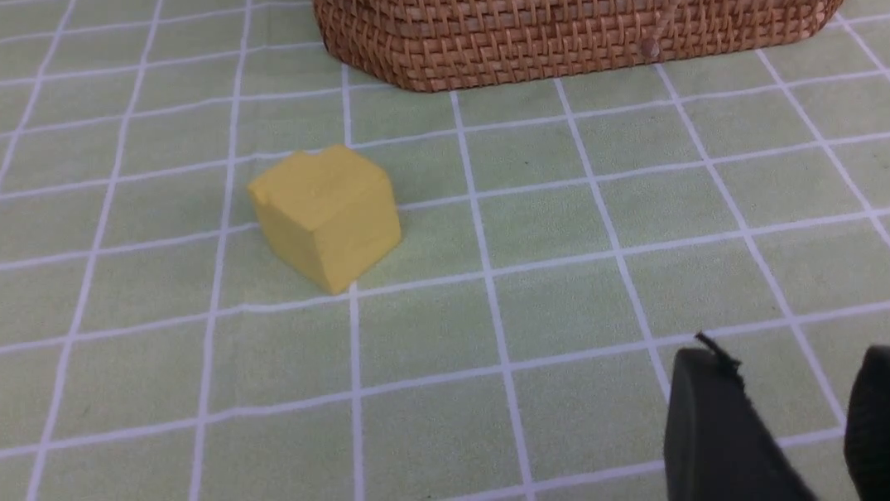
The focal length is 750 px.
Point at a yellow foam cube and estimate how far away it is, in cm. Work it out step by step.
Location: (324, 201)
Opposite edges: (284, 159), (373, 263)
Size in the image = √((373 − 284)² + (263 − 159)²) = 137 px
True size ≈ 4.8 cm
Depth = focal length × true size ÷ size in the image = 750 × 4.8 ÷ 137 = 26.3 cm
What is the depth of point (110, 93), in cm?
34.9
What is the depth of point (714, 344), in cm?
23.3
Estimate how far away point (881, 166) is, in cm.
29.4
